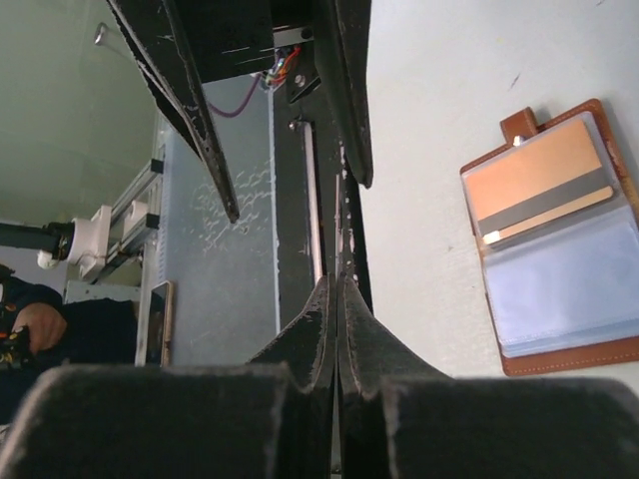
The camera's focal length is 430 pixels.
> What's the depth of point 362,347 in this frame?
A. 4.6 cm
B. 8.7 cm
B
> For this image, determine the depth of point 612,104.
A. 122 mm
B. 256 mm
B
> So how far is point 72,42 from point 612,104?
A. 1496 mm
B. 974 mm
A
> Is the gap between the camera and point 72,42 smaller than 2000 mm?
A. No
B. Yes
B
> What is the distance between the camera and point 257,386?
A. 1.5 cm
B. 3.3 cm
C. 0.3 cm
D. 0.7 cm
B
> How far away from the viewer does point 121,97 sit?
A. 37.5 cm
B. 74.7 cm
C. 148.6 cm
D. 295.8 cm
C
